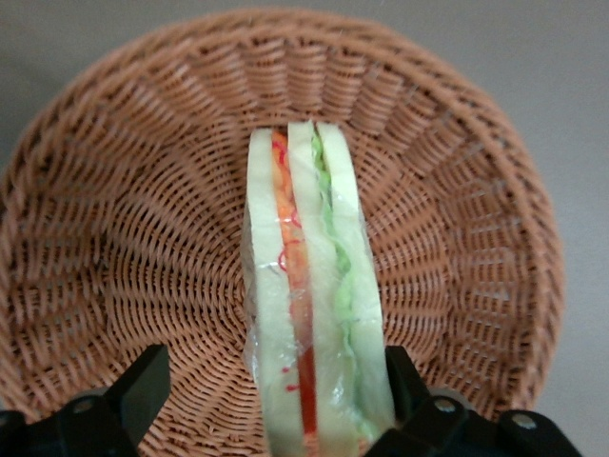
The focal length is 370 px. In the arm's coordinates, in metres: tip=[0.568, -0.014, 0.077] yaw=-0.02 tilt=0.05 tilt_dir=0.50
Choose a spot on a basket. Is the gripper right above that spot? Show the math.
Basket: pixel (124, 238)
Going straight down, the gripper lands at: (279, 351)
Gap right in the image ≈ -0.092 m
Gap up in the image ≈ 0.042 m
Image right, in the arm's axes = (cos(yaw), sin(yaw)) = (cos(-0.02), sin(-0.02)) = (1.000, -0.020)
Image up, in the arm's axes = (-sin(yaw), cos(yaw)) = (0.020, 1.000)
Move = gap right × image right + gap up × image up = -0.092 × (1.000, -0.020) + 0.042 × (0.020, 1.000) = (-0.091, 0.044) m
Goal = tip + move = (0.568, -0.014) + (-0.091, 0.044) = (0.477, 0.030) m
Distance to move = √((-0.091)² + 0.044²) = 0.101 m
Lined up (within 0.02 m)? 0.101 ≥ 0.02, so no
